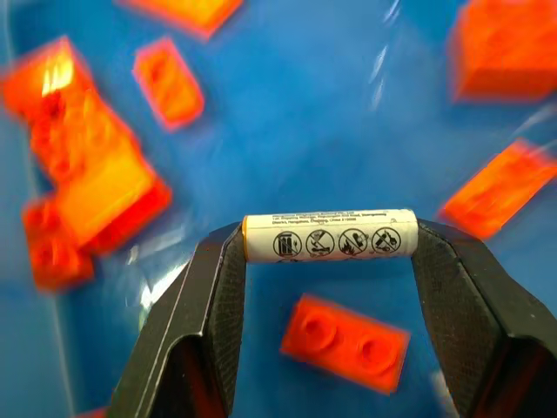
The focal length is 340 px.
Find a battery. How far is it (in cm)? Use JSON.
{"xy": [352, 234], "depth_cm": 9.5}
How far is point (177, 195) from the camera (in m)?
0.135
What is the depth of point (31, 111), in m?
0.139
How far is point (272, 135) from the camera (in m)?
0.141
